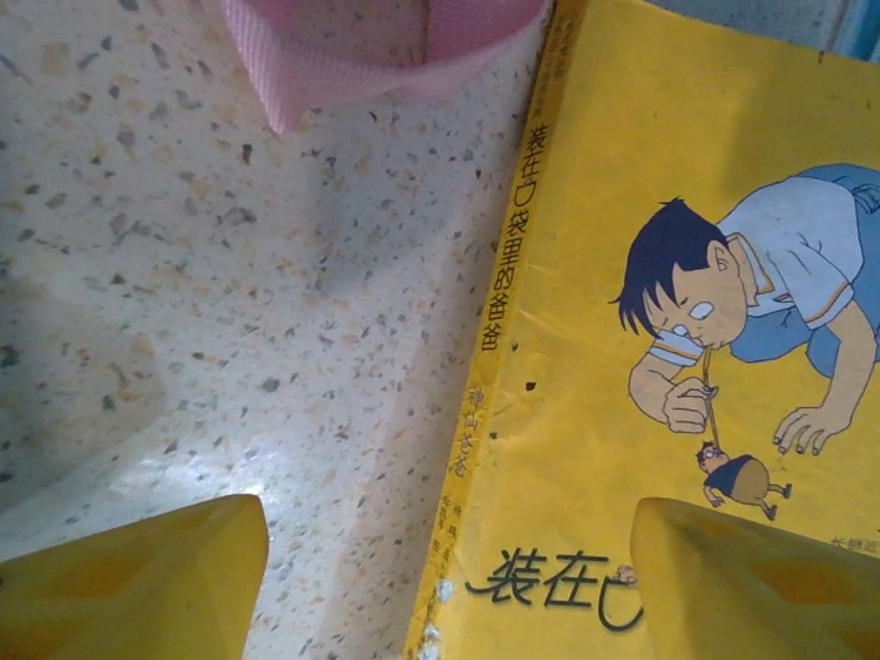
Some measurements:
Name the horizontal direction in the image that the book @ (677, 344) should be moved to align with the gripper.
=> left
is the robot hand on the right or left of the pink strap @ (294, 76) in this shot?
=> right
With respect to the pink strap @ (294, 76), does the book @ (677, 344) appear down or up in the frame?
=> down
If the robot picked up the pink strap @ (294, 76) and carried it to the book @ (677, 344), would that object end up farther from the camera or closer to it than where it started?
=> farther
